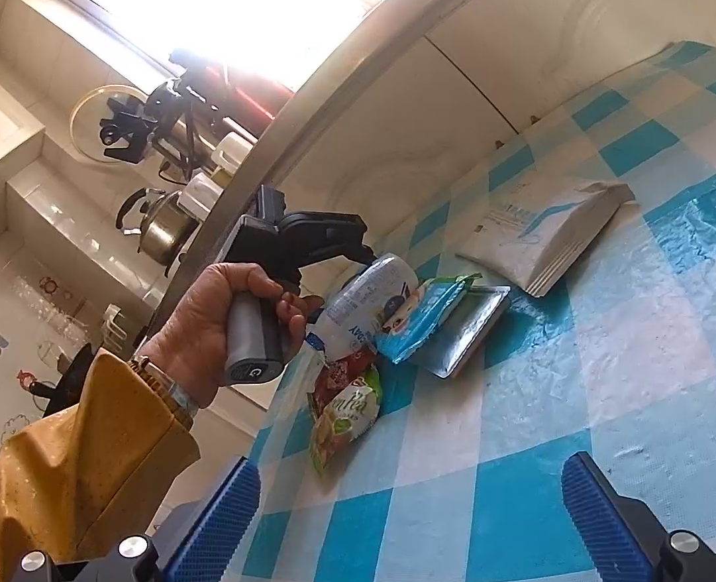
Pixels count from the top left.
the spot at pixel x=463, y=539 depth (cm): 14.2
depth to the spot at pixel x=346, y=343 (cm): 30.1
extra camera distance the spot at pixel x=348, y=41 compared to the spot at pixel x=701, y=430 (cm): 30.1
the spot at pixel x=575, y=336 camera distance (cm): 17.1
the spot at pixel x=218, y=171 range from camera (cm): 81.5
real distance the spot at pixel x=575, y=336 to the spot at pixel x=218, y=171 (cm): 80.8
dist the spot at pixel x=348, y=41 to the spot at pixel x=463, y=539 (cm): 45.9
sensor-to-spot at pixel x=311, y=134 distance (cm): 49.8
